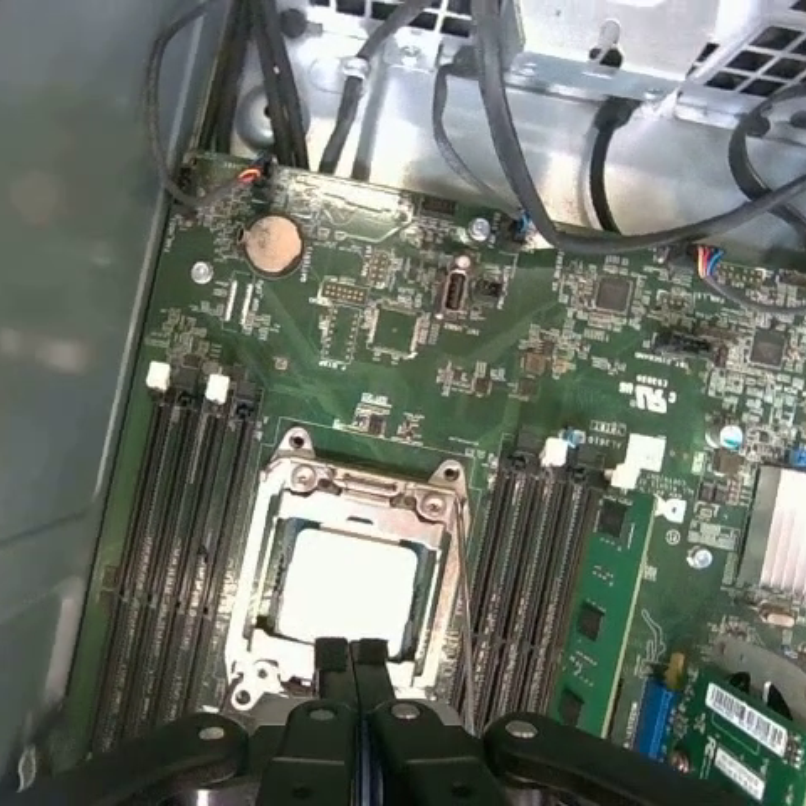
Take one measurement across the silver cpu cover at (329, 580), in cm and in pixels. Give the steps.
Actual size ≈ 7.7 cm
Opposite edges: (243, 563), (455, 606)
Size in the image = √((455 − 243)² + (606 − 563)²) = 216 px
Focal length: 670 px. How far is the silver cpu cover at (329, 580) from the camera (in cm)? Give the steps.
Depth = focal length × actual size / size in the image = 670 × 7.7 / 216 = 23.9 cm
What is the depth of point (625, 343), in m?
0.237
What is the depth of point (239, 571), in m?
0.237
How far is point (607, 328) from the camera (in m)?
0.237
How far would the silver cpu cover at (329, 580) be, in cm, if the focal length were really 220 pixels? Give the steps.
Depth = focal length × actual size / size in the image = 220 × 7.7 / 216 = 7.8 cm
